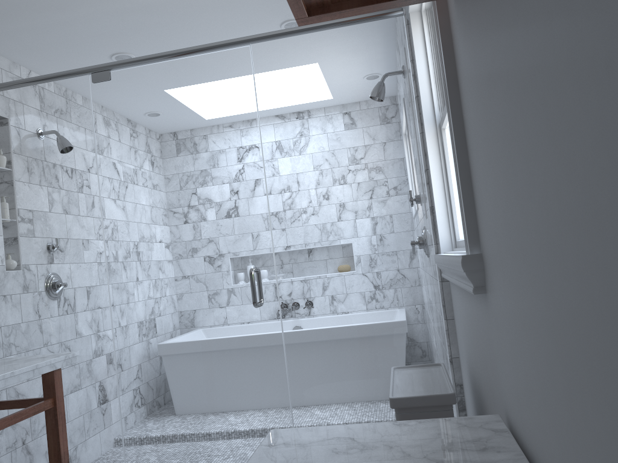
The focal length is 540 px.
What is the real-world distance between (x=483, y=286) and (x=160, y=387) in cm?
520

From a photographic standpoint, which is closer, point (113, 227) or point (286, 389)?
point (286, 389)

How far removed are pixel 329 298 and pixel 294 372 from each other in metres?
1.26

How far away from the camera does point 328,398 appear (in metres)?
5.26

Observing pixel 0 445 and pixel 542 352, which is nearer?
pixel 542 352

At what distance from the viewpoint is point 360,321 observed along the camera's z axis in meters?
6.22

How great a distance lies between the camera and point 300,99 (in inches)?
292

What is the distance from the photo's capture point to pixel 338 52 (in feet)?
22.5

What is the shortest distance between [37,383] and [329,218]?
368cm

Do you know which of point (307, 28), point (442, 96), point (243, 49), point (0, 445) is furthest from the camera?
point (243, 49)

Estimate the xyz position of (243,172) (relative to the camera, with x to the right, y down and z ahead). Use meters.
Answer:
(-0.87, -0.78, 7.13)

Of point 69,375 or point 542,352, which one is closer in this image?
point 542,352

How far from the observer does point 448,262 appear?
1.60 metres

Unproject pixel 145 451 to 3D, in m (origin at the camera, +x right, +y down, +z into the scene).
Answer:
(-1.49, 2.01, 4.87)

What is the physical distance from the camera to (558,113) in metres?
0.59

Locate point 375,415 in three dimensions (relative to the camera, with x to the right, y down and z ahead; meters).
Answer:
(0.62, 1.72, 5.00)

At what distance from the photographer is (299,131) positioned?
7.38 m

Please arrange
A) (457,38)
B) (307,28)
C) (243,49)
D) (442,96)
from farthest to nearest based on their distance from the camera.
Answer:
(243,49) → (307,28) → (442,96) → (457,38)

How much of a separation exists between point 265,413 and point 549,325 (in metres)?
4.72

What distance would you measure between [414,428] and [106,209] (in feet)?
18.7

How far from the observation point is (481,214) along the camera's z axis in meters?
1.19

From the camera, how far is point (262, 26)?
10.2 feet

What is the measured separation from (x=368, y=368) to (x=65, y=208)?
372 cm
